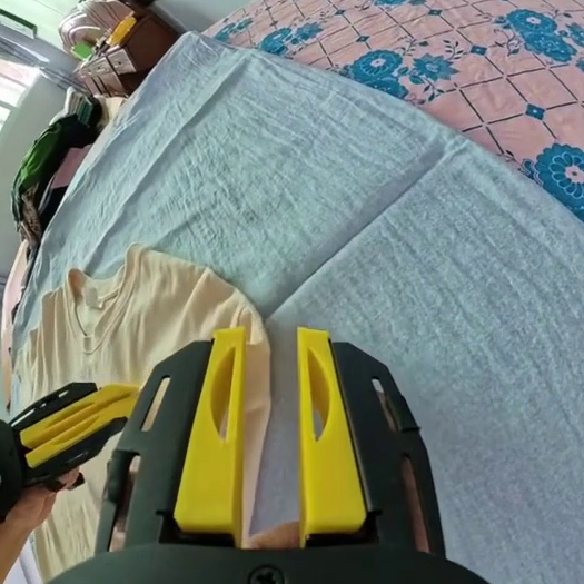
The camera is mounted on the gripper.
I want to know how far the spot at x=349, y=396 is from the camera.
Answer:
0.084 meters
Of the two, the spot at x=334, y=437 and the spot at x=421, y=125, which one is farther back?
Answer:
the spot at x=421, y=125
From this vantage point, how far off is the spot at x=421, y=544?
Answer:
0.048 meters
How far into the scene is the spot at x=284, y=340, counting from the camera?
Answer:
0.205 meters
